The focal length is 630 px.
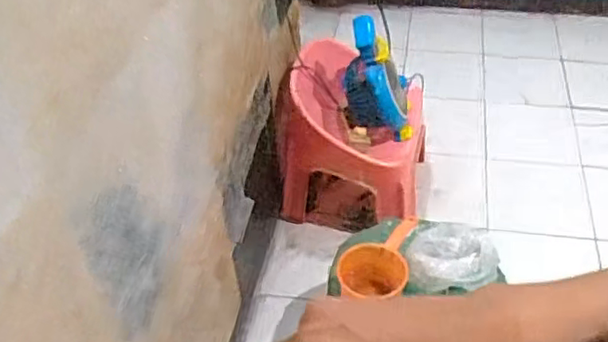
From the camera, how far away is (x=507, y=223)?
1.709 m

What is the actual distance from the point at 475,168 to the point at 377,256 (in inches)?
26.81

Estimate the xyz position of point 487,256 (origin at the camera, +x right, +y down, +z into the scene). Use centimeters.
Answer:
(37.8, 17.6, 128.4)

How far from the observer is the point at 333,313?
28.6cm

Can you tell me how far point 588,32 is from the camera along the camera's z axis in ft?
6.981

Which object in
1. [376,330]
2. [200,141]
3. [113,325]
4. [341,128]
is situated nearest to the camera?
[376,330]

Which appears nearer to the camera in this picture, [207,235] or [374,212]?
[207,235]

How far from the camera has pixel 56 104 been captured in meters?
0.703

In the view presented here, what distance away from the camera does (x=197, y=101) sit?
1091mm

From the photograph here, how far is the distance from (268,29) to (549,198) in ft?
3.050

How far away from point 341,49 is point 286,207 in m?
0.432

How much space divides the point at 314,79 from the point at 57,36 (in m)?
0.907

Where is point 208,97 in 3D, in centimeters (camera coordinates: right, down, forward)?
(-17.2, -13.3, 114.7)

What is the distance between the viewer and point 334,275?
3.945 feet

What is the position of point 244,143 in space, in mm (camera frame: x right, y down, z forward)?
(-126, -59, 1341)

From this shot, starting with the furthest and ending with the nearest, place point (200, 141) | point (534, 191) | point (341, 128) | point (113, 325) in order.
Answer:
point (534, 191) → point (341, 128) → point (200, 141) → point (113, 325)

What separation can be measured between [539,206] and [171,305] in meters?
1.091

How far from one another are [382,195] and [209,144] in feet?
1.918

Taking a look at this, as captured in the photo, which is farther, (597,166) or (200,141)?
(597,166)

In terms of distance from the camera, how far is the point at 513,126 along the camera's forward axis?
6.487ft

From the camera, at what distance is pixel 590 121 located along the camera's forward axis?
1939 mm

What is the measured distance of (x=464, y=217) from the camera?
1.725 m
